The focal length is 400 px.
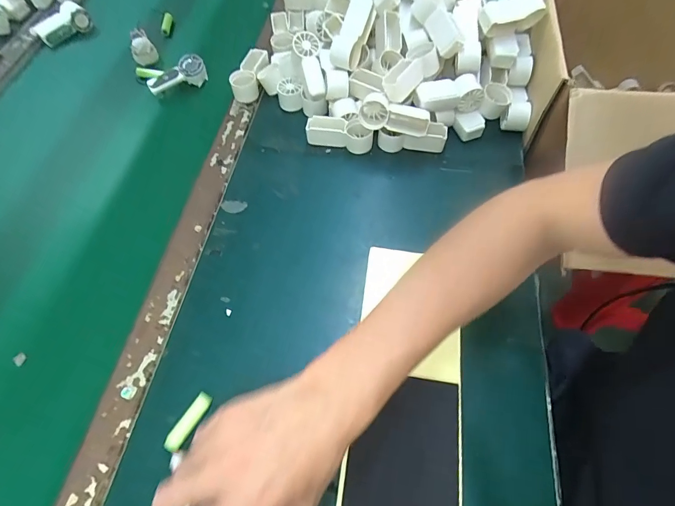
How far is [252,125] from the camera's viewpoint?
1.975ft

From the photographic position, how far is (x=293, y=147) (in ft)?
1.925

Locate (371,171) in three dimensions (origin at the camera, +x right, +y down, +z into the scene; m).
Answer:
(0.048, -0.113, 0.556)

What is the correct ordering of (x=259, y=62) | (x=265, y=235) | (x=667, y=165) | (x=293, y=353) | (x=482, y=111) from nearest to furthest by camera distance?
(x=667, y=165) < (x=293, y=353) < (x=265, y=235) < (x=482, y=111) < (x=259, y=62)

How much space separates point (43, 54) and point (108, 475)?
776mm

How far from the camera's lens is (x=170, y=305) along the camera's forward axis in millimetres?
454

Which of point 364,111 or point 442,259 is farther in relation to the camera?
point 364,111

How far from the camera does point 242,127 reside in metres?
0.600

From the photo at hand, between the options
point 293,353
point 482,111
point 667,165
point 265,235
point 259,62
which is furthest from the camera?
point 259,62

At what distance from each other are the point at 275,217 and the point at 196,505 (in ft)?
1.078

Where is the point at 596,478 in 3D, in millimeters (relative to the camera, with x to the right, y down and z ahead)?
(229, 200, 357)

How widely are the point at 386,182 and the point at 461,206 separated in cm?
10.4

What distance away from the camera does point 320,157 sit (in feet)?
1.856

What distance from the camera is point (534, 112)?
1.848 feet

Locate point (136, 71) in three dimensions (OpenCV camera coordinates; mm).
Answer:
(-348, -315, 698)

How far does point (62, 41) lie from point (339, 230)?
27.60 inches

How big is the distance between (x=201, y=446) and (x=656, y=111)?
0.554 metres

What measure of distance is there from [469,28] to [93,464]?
2.306 feet

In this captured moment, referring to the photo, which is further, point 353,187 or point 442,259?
point 353,187

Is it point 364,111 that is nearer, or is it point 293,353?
point 293,353

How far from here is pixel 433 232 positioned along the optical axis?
20.49 inches

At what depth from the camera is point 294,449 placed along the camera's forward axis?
10.90 inches

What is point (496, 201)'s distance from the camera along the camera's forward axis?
1.213 feet
